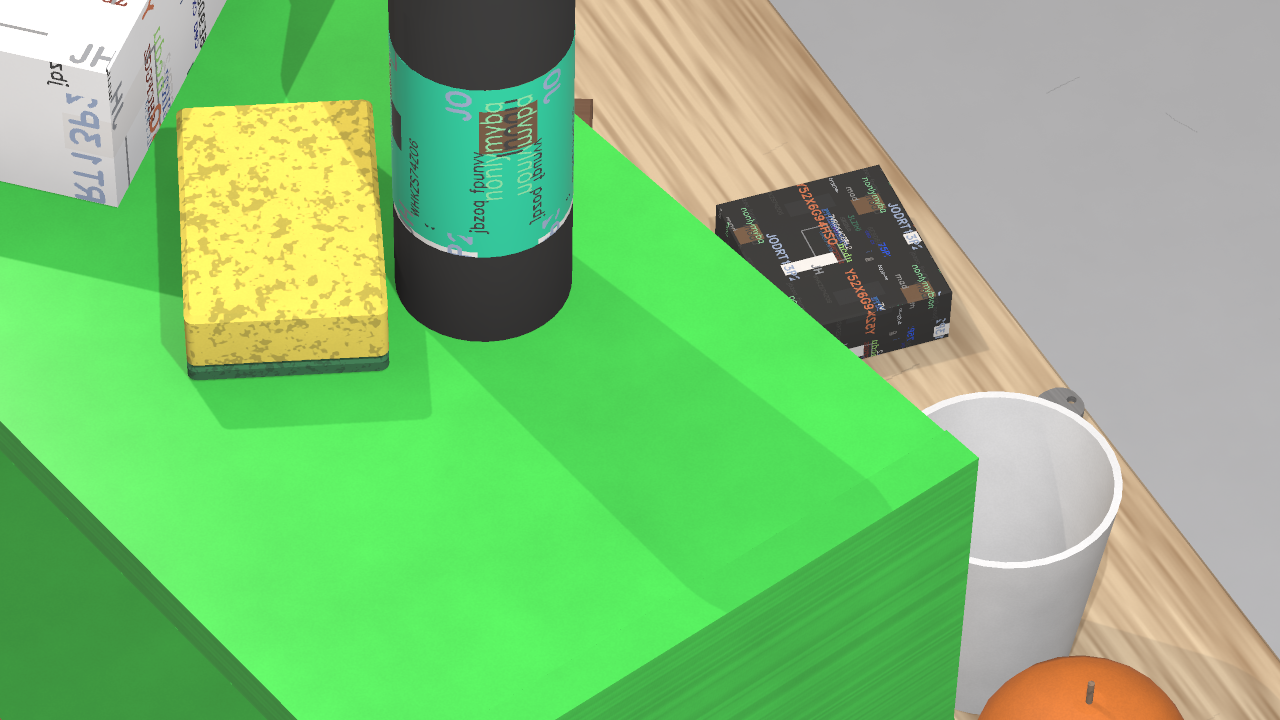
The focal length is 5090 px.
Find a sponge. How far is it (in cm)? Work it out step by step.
Pixel: (281, 240)
Endpoints: (181, 244), (381, 234)
Size in pixels = √((381 - 181)² + (244 - 234)²) = 200 px
Actual size ≈ 6.7 cm
Distance from the camera = focal length × actual size / size in pixels = 5090 × 6.7 / 200 = 170.5 cm
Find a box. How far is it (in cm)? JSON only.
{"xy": [844, 259], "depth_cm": 204.9}
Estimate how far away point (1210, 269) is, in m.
3.173
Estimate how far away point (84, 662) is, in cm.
190.9
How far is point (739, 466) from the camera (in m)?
1.664
